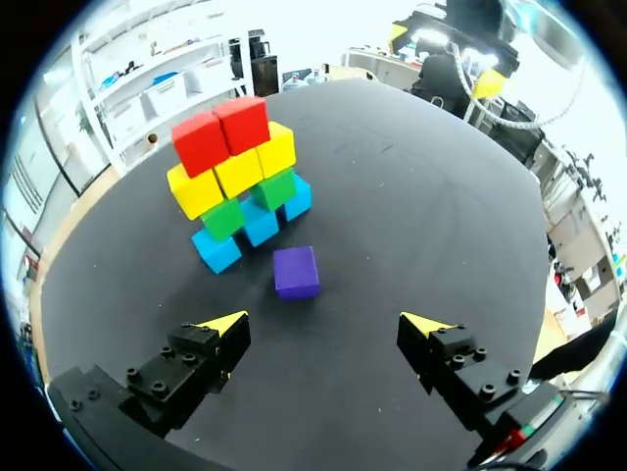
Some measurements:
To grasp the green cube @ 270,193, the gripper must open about 37 millimetres.
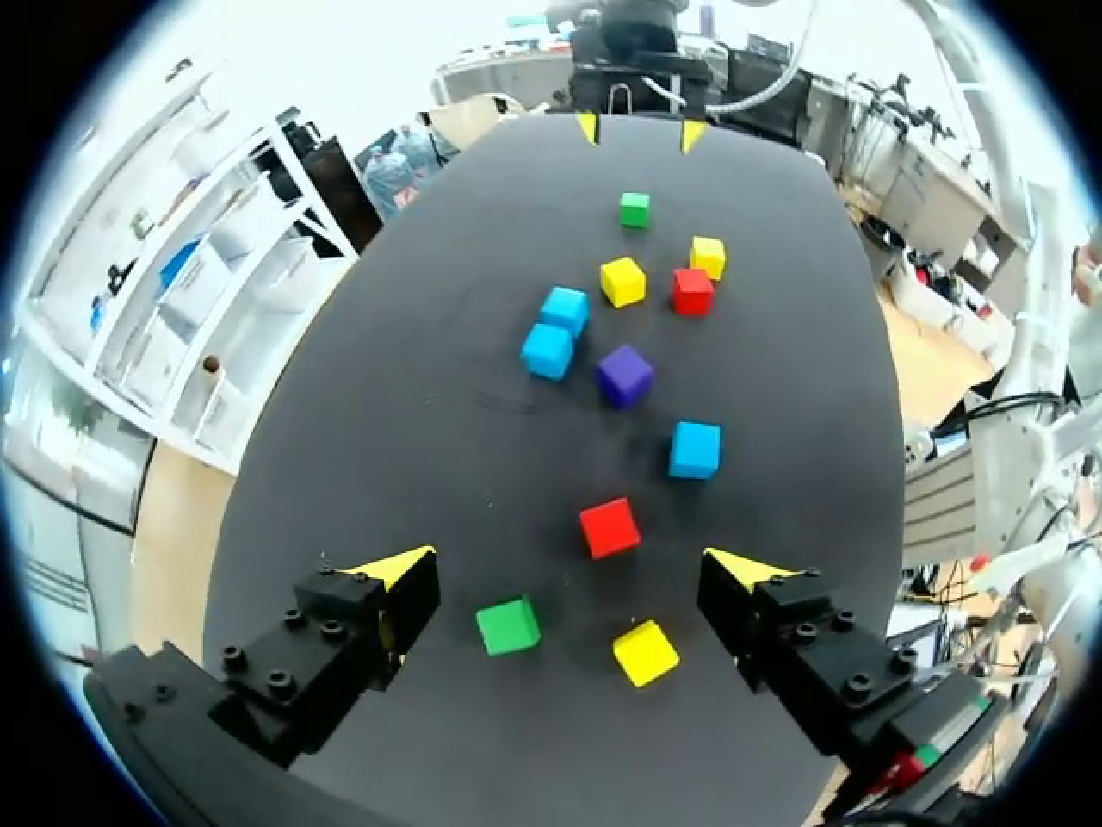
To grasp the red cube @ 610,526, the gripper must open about 31 millimetres.
